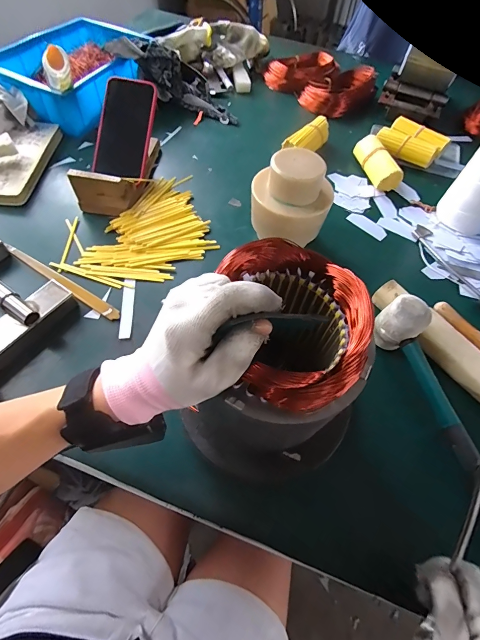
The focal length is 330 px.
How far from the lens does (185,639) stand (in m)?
0.392

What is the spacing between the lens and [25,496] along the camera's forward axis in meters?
0.517

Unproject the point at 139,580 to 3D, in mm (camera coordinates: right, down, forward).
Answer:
(-128, 329, 422)

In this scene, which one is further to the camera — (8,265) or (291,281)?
(8,265)

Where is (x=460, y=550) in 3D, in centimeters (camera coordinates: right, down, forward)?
(16.5, 17.3, 25.0)

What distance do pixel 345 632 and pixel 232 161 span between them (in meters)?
1.137

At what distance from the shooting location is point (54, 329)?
0.413 metres

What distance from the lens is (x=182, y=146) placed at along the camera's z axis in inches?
25.52

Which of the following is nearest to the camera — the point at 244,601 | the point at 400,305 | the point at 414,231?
the point at 400,305

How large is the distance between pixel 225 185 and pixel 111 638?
25.30 inches

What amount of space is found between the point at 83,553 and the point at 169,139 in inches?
27.42

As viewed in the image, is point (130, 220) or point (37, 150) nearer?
point (130, 220)

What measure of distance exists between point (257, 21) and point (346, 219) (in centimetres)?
146.6

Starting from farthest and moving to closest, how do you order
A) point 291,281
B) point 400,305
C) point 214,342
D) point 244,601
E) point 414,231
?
point 414,231 → point 244,601 → point 400,305 → point 291,281 → point 214,342

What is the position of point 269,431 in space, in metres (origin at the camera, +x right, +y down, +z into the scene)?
(0.032, 0.118, 0.352)

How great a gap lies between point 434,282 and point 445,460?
10.52 inches

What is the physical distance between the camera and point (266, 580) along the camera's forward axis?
462 mm

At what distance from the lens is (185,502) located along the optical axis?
1.120 ft

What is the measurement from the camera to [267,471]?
1.132ft

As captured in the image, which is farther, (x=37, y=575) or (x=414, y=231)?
(x=414, y=231)

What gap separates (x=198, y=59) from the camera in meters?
0.769

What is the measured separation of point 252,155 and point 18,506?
70.6 centimetres

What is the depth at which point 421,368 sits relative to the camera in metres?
0.386
